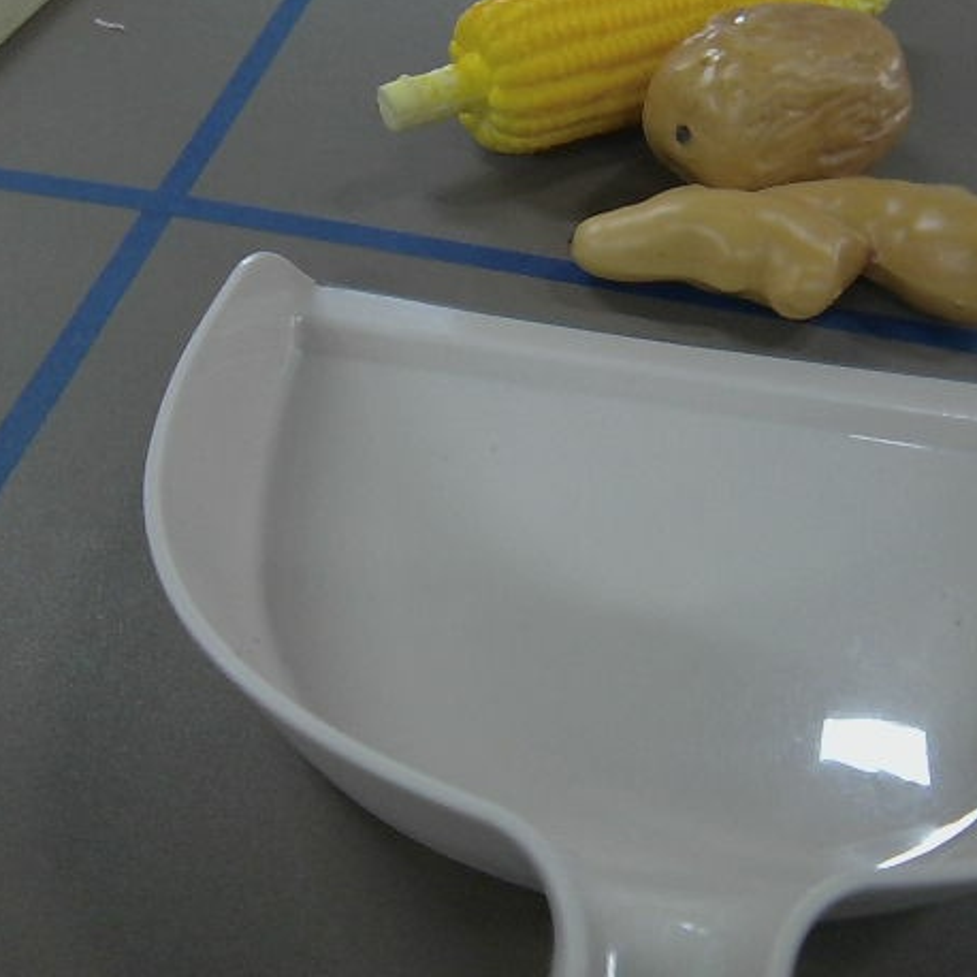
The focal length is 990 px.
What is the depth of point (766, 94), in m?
0.288
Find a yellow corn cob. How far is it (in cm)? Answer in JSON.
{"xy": [555, 58], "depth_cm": 30.2}
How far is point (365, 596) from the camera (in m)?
0.232
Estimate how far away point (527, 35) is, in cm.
29.9
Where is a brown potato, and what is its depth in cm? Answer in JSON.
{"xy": [786, 92], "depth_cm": 28.8}
